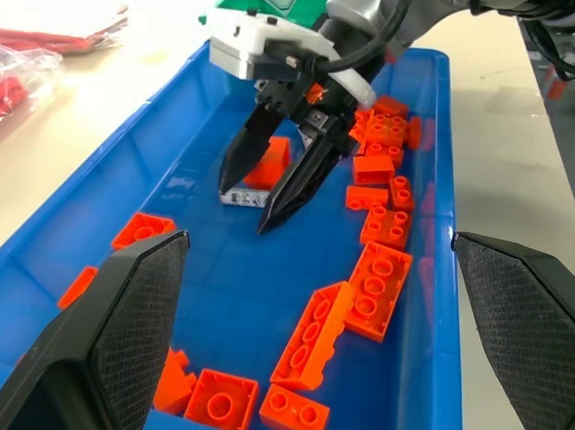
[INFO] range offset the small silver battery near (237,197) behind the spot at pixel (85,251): 4.1cm
